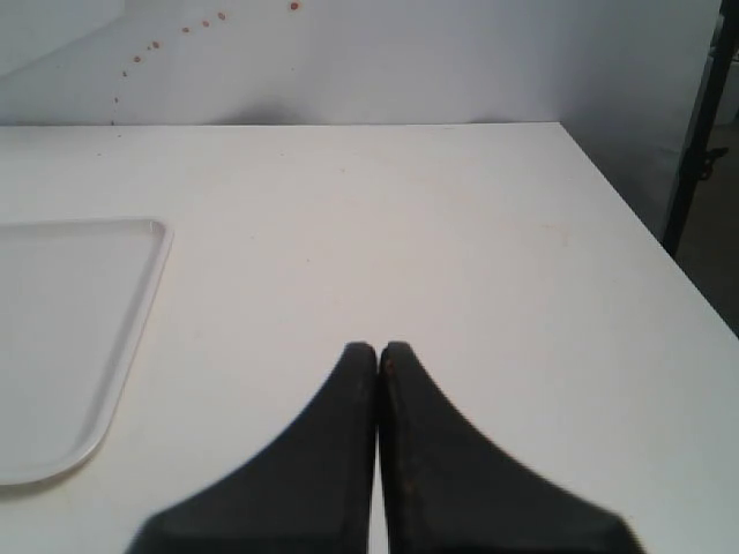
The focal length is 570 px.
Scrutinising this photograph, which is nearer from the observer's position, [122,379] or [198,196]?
[122,379]

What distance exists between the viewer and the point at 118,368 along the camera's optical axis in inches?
14.69

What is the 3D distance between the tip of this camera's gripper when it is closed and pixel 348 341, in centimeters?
28.1

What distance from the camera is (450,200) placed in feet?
1.892

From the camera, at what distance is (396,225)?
53.4 centimetres

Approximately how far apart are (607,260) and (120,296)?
398mm

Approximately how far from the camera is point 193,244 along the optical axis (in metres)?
0.502

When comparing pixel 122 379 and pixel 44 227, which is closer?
pixel 122 379

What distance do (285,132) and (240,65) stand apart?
0.315 feet

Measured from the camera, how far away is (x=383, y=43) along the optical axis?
69.8cm

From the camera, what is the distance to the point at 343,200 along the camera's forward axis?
57.4 cm

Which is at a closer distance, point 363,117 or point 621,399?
point 621,399

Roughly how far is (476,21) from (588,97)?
0.595ft

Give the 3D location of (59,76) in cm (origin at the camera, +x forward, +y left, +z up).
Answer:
(70.7, 38.0, 21.7)

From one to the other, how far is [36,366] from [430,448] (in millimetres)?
380

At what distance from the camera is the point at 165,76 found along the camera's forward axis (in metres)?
0.711

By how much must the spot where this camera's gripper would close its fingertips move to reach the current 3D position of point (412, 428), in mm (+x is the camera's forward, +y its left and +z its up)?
(-39, -5, 9)

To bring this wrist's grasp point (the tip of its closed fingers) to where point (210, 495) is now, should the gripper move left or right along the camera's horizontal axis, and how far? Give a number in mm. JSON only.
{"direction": "left", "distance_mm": 19}

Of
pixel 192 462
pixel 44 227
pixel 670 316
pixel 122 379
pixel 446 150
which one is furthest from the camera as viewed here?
pixel 446 150

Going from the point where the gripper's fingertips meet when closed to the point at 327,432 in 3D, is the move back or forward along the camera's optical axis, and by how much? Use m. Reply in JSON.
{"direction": "back", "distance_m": 0.040}

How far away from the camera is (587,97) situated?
2.431 feet

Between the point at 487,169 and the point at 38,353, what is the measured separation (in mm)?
466

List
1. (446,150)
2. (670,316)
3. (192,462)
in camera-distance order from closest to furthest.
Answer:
(192,462) < (670,316) < (446,150)

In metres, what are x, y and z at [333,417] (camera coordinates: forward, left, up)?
(0.085, 0.005, -0.024)

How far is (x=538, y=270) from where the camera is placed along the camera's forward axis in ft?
1.554

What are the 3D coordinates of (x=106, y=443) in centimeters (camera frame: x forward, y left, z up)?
(32.7, 14.9, -10.9)

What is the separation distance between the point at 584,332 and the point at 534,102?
425mm
